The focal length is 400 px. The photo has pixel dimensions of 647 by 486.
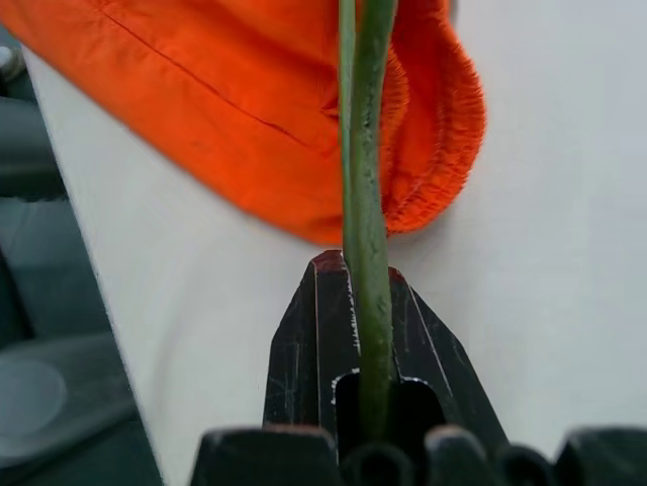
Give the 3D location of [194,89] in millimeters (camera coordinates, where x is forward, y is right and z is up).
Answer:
(199, -64, 77)

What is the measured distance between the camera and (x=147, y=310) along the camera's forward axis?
0.19 m

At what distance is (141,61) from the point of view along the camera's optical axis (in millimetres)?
202

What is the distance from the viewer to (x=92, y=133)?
0.658 feet

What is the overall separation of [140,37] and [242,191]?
0.10 m

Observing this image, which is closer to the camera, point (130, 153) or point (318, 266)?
point (318, 266)

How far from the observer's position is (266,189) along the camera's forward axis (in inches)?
7.31

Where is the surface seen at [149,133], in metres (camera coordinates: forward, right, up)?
(0.196, -0.085, 0.054)

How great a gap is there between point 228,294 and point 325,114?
3.84 inches

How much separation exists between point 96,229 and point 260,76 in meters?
0.11

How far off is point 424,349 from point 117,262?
0.568 ft

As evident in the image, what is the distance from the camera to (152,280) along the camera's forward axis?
19.1 centimetres

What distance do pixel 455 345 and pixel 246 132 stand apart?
0.16m

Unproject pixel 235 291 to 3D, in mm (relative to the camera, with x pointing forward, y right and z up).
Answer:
(189, -41, -23)

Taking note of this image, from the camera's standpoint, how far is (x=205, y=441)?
0.04 metres

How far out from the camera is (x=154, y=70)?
0.660 feet

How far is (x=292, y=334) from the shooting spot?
65mm

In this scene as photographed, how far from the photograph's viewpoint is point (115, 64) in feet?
0.66

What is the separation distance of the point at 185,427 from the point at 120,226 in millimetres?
101

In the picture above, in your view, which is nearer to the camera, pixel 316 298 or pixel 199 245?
pixel 316 298

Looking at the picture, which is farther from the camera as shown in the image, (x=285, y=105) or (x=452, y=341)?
(x=285, y=105)
